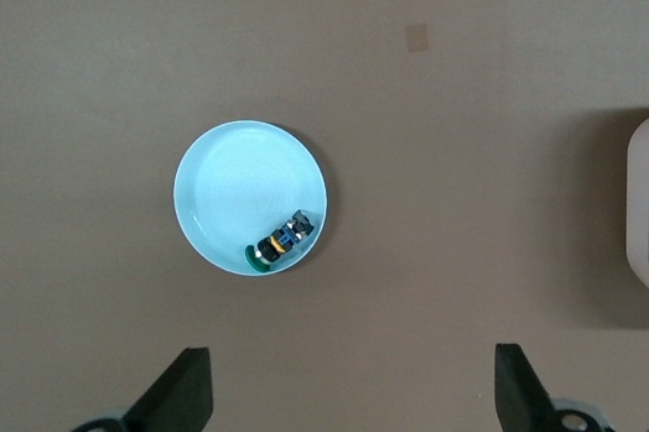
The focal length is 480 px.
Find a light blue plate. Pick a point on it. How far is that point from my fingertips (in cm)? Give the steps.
Where the fingertips would meet: pixel (356, 353), depth ≈ 16.4 cm
Light blue plate: pixel (247, 173), depth ≈ 57.7 cm
Ahead = object depth - fingertip depth = 57.7 - 16.4 = 41.3 cm
Right of the fingertips ≈ -15.8 cm
Down from the fingertips ≈ -6.0 cm
Total distance = √(ahead² + right² + down²) = √(41.3² + (-15.8)² + (-6.0)²) = 44.6 cm
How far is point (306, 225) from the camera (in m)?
0.56
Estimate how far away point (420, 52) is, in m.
0.54
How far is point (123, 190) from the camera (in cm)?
59.5
